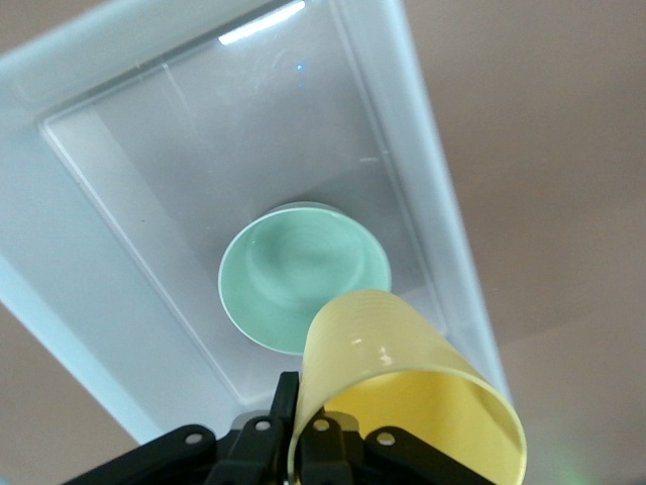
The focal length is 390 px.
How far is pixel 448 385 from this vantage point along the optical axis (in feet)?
0.641

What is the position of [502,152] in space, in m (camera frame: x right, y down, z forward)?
(0.129, -0.069, 0.285)

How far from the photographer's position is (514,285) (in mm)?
339

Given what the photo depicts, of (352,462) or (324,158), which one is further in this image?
(324,158)

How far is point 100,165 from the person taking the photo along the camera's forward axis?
27.4 cm

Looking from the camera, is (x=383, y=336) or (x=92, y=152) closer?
(x=383, y=336)

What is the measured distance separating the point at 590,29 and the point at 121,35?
0.297m

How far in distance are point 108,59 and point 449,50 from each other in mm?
218

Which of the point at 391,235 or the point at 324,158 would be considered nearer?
the point at 324,158

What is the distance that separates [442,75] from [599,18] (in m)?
0.102

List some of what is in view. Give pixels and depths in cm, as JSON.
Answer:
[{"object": "cup", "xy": [404, 394], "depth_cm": 21.1}, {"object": "bowl", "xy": [303, 278], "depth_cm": 31.7}]

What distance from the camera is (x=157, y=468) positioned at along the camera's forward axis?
97mm

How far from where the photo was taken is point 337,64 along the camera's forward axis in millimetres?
252

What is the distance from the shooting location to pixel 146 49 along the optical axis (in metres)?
0.243

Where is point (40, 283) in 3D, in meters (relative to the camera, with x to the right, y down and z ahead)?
(-0.219, 0.028, 0.297)

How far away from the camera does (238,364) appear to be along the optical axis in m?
0.363

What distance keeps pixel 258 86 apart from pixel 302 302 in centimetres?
16.8

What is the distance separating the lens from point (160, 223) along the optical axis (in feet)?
0.973
